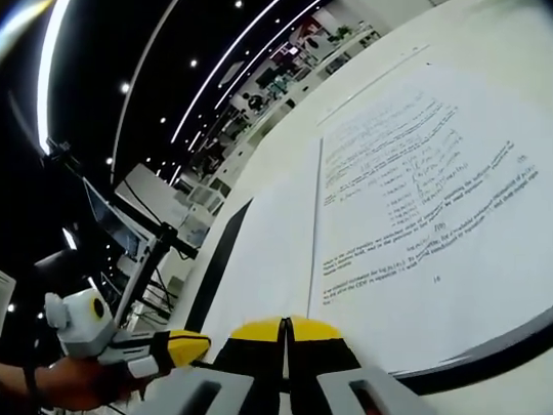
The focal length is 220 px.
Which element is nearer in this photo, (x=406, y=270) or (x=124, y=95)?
(x=406, y=270)

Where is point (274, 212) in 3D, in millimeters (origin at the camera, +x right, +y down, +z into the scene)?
(-2, 6, 270)

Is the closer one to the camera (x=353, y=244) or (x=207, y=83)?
(x=353, y=244)

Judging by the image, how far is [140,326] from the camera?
117.8cm

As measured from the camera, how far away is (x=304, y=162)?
300 millimetres

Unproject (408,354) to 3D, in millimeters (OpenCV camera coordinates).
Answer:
(50, 54, 56)

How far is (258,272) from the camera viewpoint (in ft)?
0.674

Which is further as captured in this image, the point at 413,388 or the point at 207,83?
the point at 207,83

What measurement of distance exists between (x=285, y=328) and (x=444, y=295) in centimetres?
7.7

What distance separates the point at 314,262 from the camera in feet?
0.468

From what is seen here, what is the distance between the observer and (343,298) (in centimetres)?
10.3

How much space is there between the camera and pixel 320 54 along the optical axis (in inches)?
136.65

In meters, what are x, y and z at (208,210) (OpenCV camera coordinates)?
(-1.107, 0.039, 3.405)

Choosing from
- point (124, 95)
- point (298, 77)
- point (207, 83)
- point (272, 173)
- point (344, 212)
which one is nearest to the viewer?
point (344, 212)

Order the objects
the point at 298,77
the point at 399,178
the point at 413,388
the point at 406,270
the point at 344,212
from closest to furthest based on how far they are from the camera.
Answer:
the point at 413,388 < the point at 406,270 < the point at 399,178 < the point at 344,212 < the point at 298,77

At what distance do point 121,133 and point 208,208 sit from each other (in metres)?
2.188

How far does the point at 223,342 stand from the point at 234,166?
2717mm

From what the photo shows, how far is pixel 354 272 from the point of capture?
0.109m

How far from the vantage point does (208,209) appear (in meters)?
3.395

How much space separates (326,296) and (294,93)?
2360 millimetres

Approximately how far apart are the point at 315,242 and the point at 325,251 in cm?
1.7

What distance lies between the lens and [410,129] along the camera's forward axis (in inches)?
5.61
